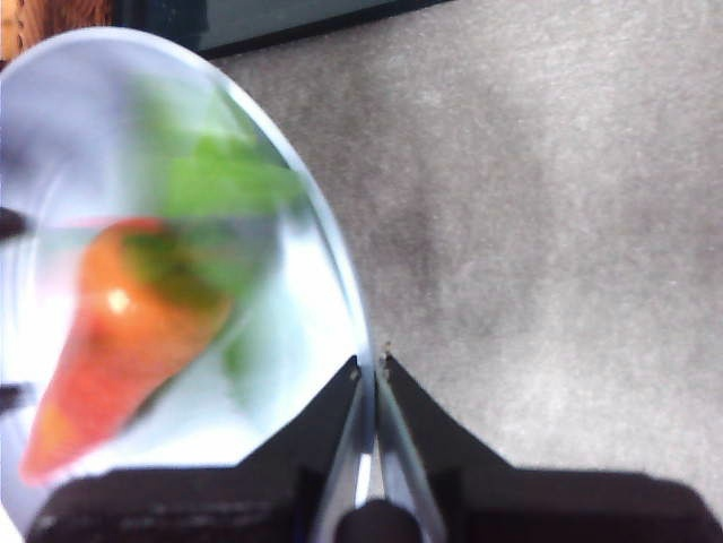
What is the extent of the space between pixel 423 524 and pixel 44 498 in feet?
0.572

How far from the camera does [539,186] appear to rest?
0.187 m

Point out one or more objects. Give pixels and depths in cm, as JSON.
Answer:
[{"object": "blurred carrot", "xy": [114, 328], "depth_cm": 16.5}]

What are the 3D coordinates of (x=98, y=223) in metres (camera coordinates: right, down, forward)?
(-0.097, -0.017, 0.183)

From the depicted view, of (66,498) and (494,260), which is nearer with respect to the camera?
(66,498)

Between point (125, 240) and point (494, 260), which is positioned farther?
point (494, 260)

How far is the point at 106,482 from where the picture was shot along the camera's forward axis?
56 mm

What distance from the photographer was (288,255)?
0.530 ft

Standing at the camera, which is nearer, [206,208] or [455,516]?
[455,516]

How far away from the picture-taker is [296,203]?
0.158 m

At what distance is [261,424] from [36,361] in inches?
3.83

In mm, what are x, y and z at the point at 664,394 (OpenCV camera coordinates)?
(95, 40, 166)

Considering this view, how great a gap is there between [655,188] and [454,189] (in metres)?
0.070

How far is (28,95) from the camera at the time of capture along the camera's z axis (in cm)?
16.2

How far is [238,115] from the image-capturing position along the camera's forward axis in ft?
0.499

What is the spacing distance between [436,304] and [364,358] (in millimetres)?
91

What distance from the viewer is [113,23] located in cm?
30.9

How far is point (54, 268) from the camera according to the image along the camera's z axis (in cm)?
19.0
